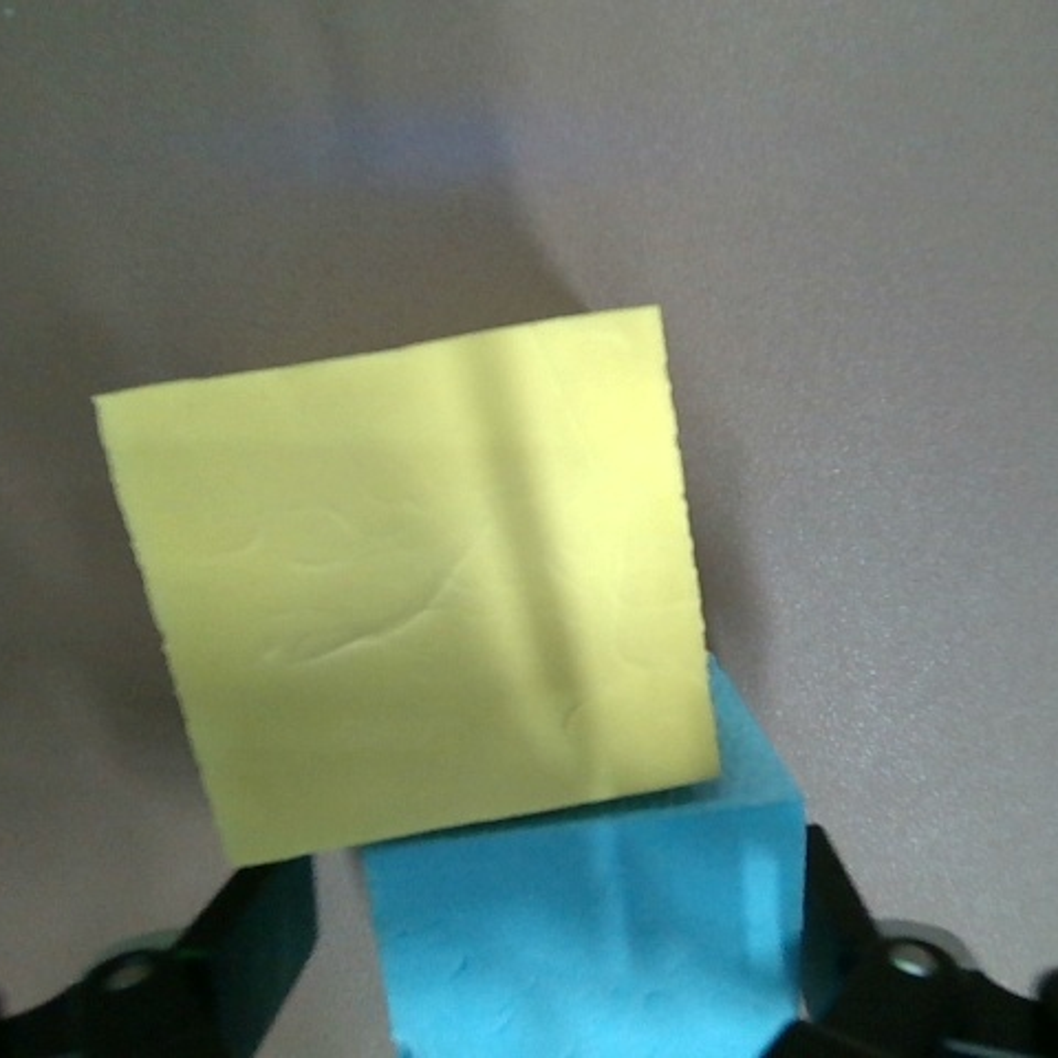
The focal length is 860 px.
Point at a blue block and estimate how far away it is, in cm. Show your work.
Location: (627, 926)
Edge pixels: (364, 860), (803, 860)
Size in pixels = 803 − 364 = 439 px
Physical size ≈ 5.9 cm
Depth = focal length × physical size ÷ size in pixels = 860 × 5.9 ÷ 439 = 11.6 cm
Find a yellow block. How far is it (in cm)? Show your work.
Location: (415, 556)
Edge pixels: (162, 631), (690, 544)
Size in pixels = √((690 − 162)² + (631 − 544)²) = 535 px
Physical size ≈ 6.3 cm
Depth = focal length × physical size ÷ size in pixels = 860 × 6.3 ÷ 535 = 10.1 cm
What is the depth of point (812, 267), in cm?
15.6
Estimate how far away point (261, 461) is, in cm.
9.7
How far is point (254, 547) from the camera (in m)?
0.098
